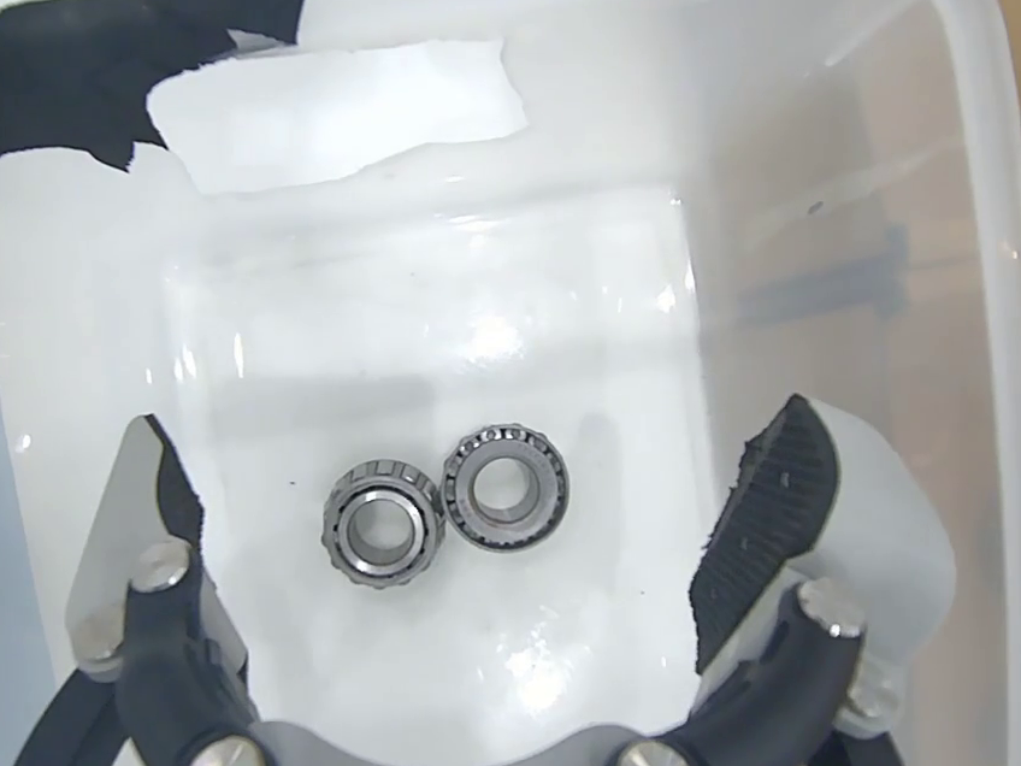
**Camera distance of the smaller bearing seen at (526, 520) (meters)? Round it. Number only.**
0.17

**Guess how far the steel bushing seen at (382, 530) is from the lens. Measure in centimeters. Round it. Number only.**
17

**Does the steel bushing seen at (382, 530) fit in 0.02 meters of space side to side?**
no

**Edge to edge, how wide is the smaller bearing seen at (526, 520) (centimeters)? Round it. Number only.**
4

